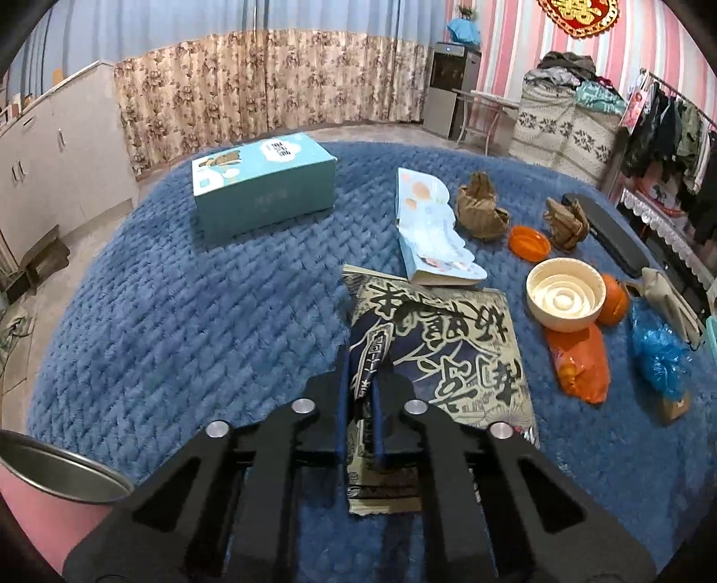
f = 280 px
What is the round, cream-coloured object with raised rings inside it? A bowl
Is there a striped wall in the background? Yes, there is.
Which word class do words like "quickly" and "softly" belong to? Adverbs
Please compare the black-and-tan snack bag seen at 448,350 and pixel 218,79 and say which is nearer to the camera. black-and-tan snack bag seen at 448,350
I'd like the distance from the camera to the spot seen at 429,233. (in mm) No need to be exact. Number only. 200
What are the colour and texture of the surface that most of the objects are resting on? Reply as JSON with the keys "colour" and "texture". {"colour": "blue", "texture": "woven-look, quilted fabric"}
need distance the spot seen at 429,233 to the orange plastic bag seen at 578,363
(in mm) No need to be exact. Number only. 140
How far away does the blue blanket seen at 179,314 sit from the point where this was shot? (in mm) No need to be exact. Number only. 135
